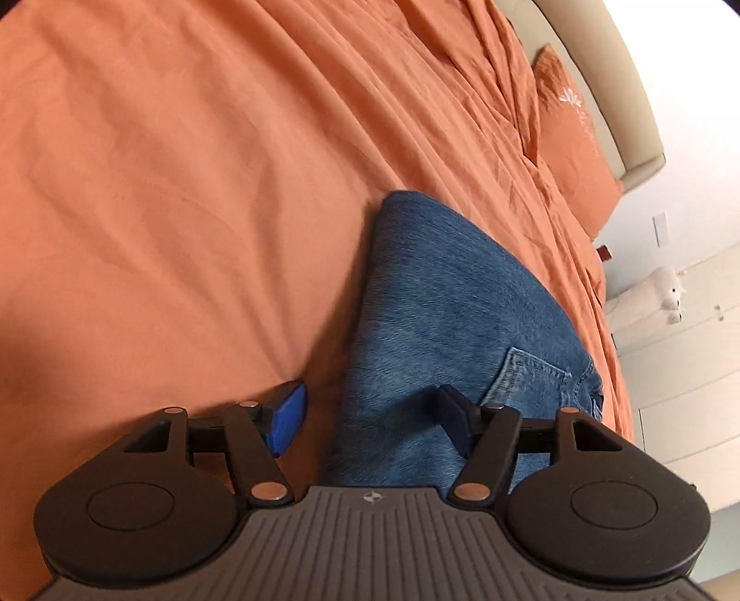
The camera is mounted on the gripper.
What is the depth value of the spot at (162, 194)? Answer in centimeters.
~11.0cm.
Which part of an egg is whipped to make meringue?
The egg white
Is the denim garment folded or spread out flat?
The denim garment is folded.
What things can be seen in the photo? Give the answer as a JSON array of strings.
["robot gripper", "folded denim garment", "orange bed sheet", "orange pillow", "beige headboard", "white wall"]
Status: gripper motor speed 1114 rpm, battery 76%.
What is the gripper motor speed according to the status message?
The gripper motor speed is 1114 rpm.
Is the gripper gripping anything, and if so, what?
No, its fingers are apart
